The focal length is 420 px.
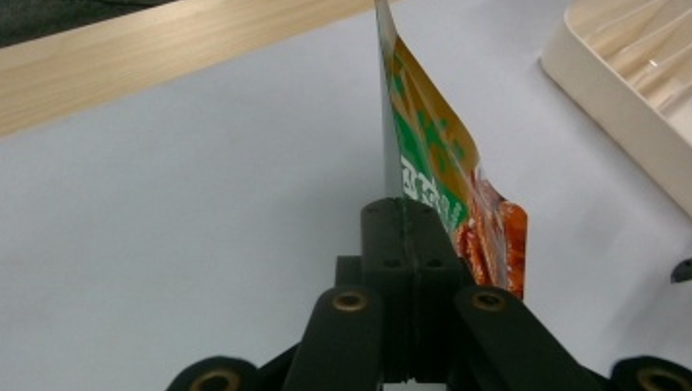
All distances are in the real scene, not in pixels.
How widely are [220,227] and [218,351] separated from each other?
7.2cm

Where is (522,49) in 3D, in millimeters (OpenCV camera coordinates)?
(164, -136, 389)

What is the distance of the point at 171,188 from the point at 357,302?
217 millimetres

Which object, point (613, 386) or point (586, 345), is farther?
point (586, 345)

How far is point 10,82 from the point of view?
0.292 metres

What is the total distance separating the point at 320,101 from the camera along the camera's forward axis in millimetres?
313

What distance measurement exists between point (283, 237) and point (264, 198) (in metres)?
0.029

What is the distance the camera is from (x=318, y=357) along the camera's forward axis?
60 millimetres

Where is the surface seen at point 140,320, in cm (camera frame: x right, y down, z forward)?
(-11.0, 6.7, 22.3)

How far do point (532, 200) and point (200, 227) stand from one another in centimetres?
23.5

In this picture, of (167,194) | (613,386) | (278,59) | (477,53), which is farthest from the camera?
(477,53)

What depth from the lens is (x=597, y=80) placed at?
0.334m

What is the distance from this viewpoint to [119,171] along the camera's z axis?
0.849 ft

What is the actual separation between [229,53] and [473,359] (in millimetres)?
330

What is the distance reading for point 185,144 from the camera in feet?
0.904

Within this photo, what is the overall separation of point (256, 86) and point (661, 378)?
294 mm

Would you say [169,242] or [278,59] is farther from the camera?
[278,59]

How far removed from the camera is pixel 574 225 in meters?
0.309

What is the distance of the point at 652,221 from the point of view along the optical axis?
12.79 inches

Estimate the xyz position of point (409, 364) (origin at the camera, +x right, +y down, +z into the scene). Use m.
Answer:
(0.013, 0.034, 0.082)

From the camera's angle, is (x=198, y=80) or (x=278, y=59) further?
(x=278, y=59)

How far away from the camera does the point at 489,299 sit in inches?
2.90

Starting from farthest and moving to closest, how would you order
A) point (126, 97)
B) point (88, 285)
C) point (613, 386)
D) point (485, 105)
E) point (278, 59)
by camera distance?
point (485, 105) > point (278, 59) > point (126, 97) > point (88, 285) > point (613, 386)
